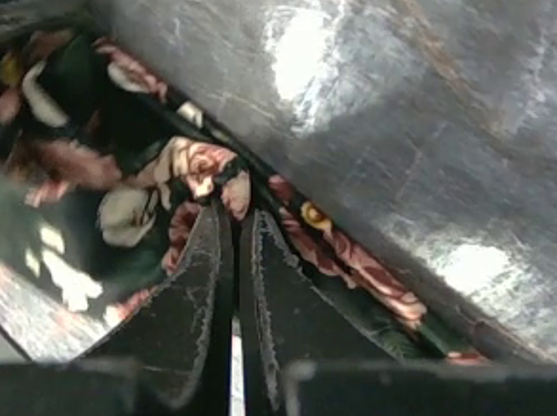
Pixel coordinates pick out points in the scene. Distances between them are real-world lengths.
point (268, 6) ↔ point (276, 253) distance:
4.1 cm.
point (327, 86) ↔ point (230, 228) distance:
3.2 cm.
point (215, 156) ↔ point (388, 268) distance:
3.9 cm.
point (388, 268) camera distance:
14.3 cm.
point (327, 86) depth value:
12.5 cm.
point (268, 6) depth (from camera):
12.3 cm.
